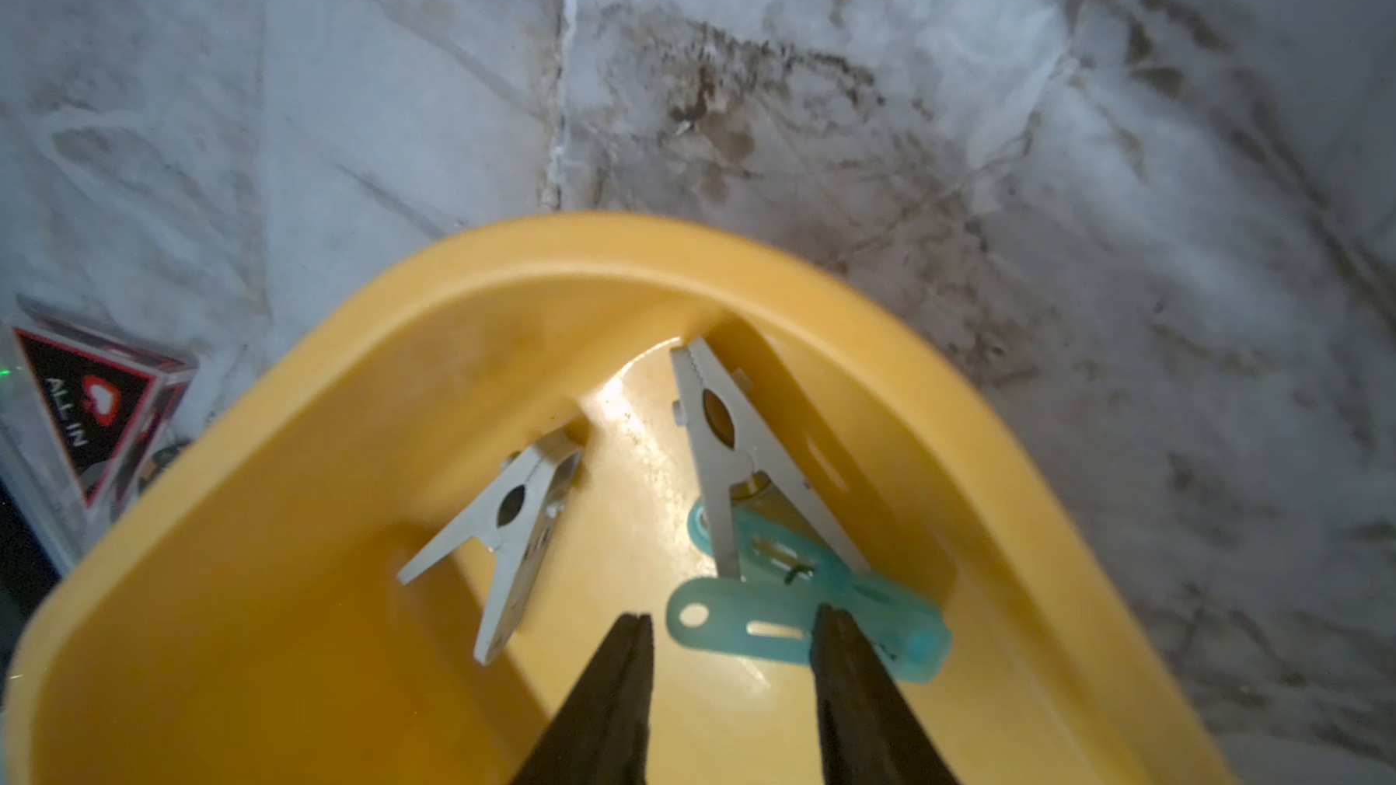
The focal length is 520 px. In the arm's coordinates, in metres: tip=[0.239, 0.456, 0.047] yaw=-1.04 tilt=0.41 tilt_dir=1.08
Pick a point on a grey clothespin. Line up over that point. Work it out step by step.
Grey clothespin: at (731, 460)
Where the gripper would land: (753, 595)
Offset right in the picture ~ -0.005 m
Offset up in the picture ~ 0.026 m
Picture right, in the arm's axes = (cos(yaw), sin(yaw)) = (cos(-1.04), sin(-1.04)) = (0.506, -0.862)
Picture up, in the arm's axes = (-sin(yaw), cos(yaw)) = (0.862, 0.506)
Move = offset right * picture right + offset up * picture up = -0.005 * (0.506, -0.862) + 0.026 * (0.862, 0.506) = (0.020, 0.017) m
New position = tip + move = (0.239, 0.456) + (0.020, 0.017) = (0.259, 0.473) m
Distance to move = sqrt(0.020**2 + 0.017**2) = 0.026 m
Lined up already (within 0.02 m)? 0.026 >= 0.02, so no
